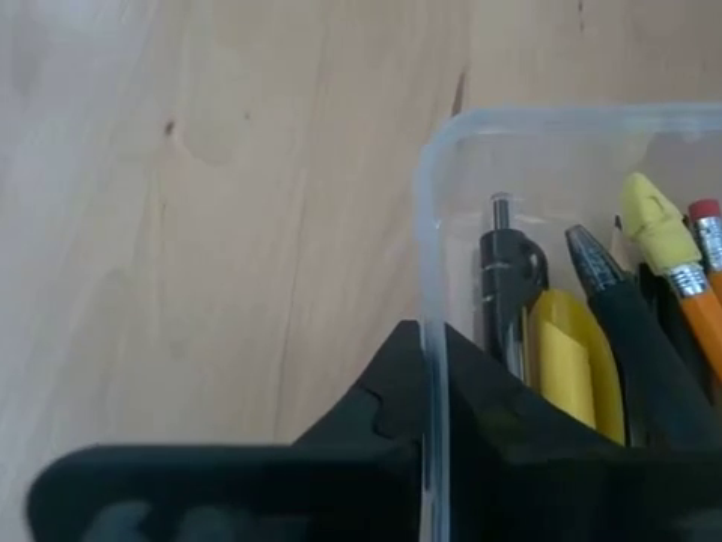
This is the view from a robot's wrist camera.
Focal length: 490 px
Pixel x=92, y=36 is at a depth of 6 in.
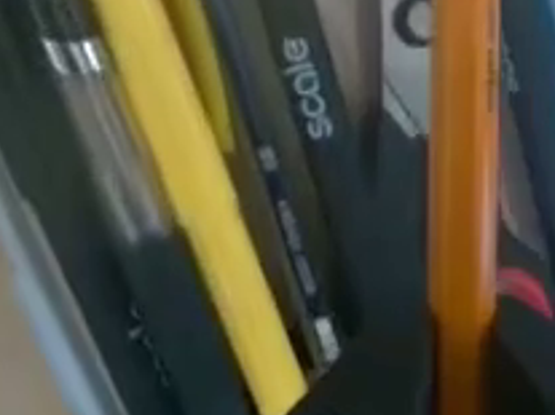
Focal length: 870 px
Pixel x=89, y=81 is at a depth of 6 in.
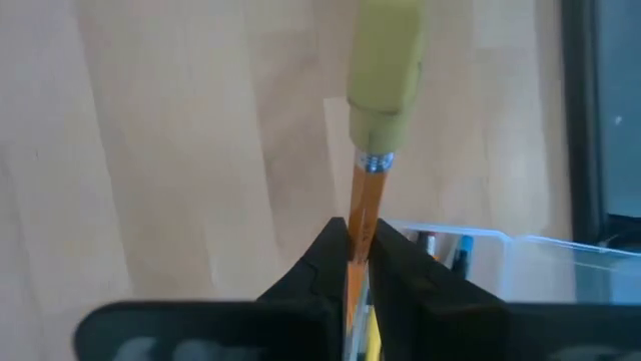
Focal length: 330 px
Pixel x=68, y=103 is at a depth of 7 in.
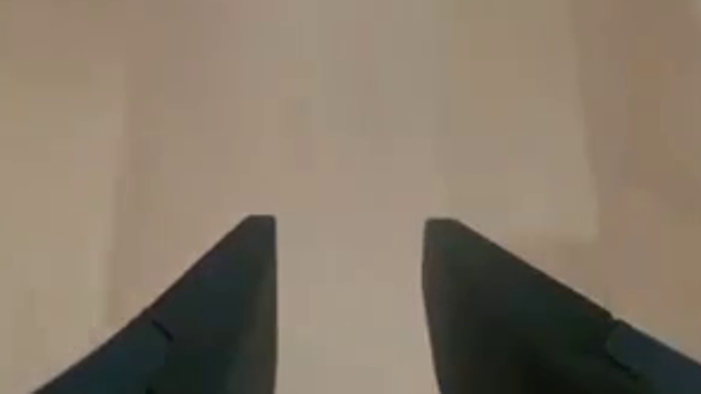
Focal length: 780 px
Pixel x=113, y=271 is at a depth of 7 in.
